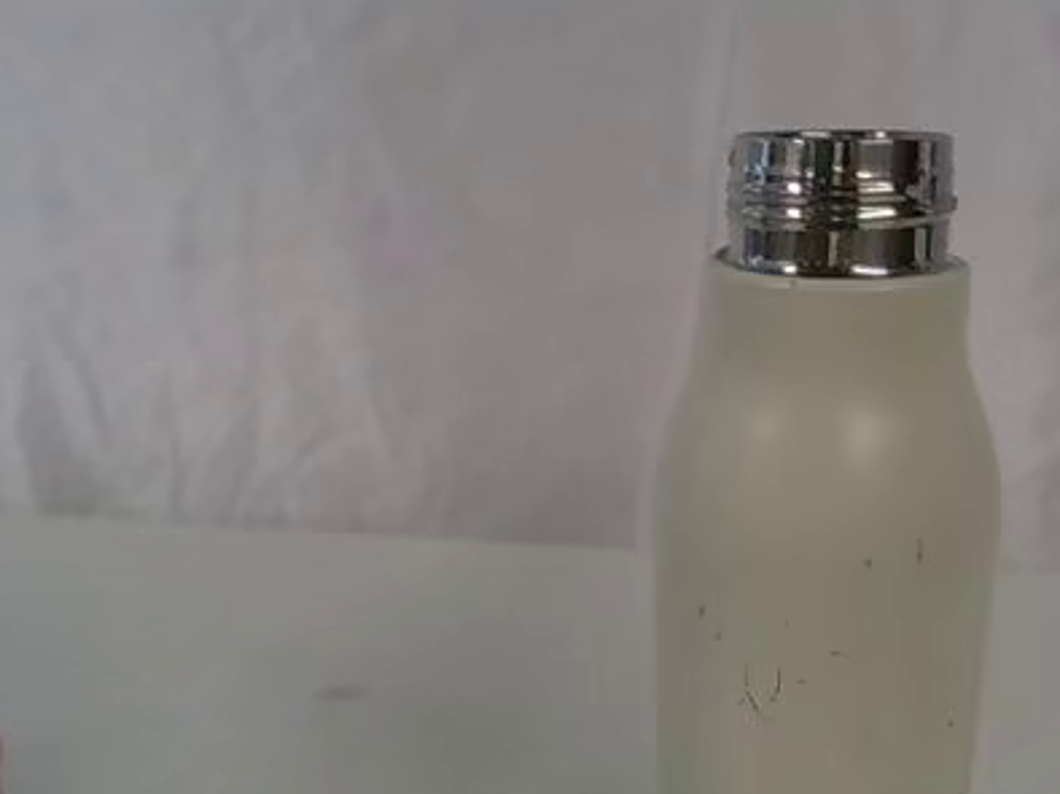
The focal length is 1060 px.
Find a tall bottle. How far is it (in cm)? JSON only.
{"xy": [827, 483], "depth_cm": 17.1}
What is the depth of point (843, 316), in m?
0.167
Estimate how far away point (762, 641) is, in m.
0.182
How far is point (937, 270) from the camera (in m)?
0.169
